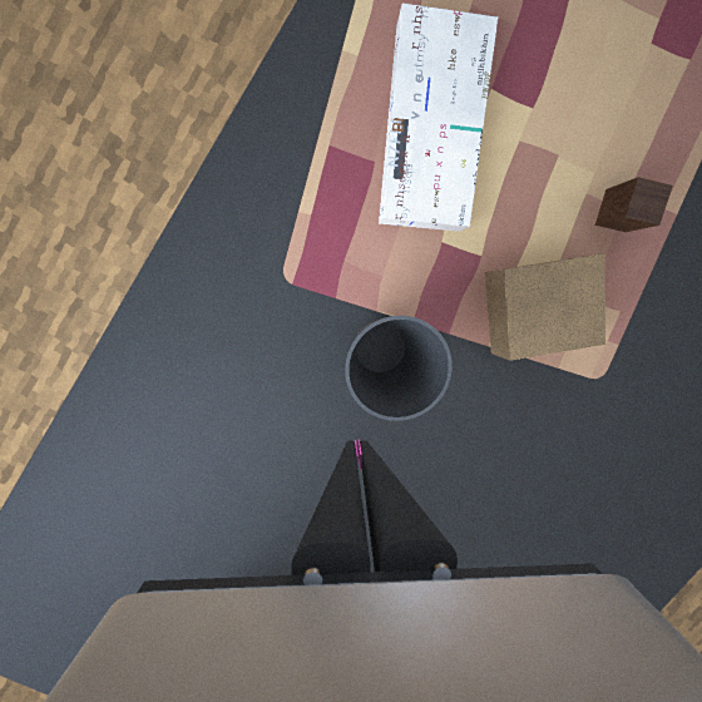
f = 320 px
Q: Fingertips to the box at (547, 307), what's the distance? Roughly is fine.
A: 260 mm
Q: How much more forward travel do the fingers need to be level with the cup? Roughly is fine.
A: 182 mm
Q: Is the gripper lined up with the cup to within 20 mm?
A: No
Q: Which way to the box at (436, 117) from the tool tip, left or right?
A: Right
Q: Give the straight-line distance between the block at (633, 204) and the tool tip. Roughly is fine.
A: 360 mm
